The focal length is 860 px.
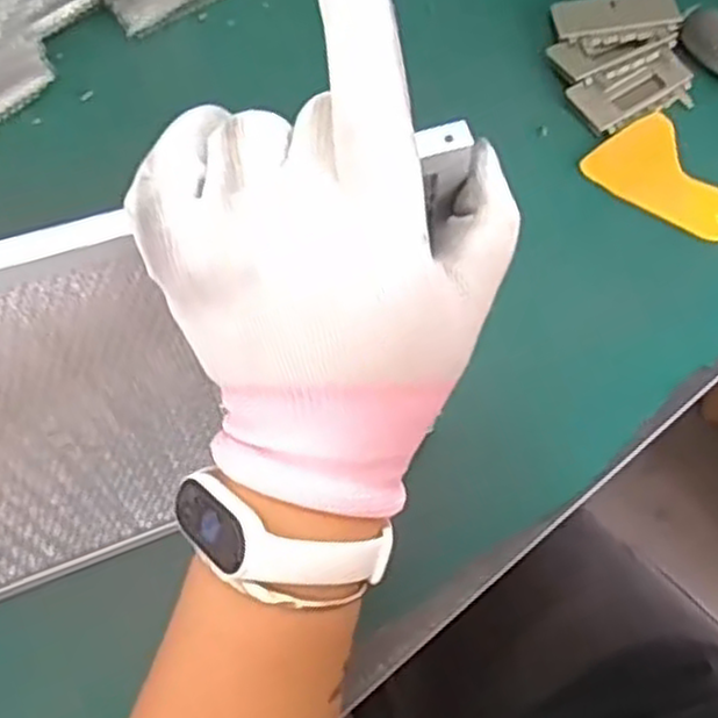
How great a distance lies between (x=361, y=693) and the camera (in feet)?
1.48

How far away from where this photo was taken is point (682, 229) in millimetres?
564

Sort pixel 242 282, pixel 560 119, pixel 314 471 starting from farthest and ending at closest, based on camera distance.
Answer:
pixel 560 119, pixel 314 471, pixel 242 282

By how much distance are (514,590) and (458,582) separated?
167 mm

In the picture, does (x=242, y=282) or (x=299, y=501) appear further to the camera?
(x=299, y=501)

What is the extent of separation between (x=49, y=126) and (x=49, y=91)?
2.7cm

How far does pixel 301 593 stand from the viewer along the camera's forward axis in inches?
11.34

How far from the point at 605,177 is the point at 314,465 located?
0.37 metres

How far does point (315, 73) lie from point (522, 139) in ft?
0.49

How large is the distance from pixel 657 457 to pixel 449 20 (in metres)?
0.81

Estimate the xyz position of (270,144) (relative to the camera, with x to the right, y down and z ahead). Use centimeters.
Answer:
(-2.5, -6.2, 25.4)

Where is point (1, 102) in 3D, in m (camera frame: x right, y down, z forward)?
(-0.234, -0.167, 0.588)

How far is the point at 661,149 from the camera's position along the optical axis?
22.61 inches

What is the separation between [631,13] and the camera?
610mm

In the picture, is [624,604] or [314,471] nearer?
[314,471]

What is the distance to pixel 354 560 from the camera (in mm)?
296

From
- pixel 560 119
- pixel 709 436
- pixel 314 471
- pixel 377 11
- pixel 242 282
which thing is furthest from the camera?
pixel 709 436

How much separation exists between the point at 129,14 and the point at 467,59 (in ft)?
0.77

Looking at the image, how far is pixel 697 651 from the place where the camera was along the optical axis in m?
0.56

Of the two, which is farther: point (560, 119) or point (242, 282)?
point (560, 119)

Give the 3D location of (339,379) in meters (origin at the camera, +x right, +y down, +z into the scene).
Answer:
(-0.006, 0.007, 0.270)

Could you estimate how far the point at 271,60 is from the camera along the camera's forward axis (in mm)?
616

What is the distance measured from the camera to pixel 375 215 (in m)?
0.25
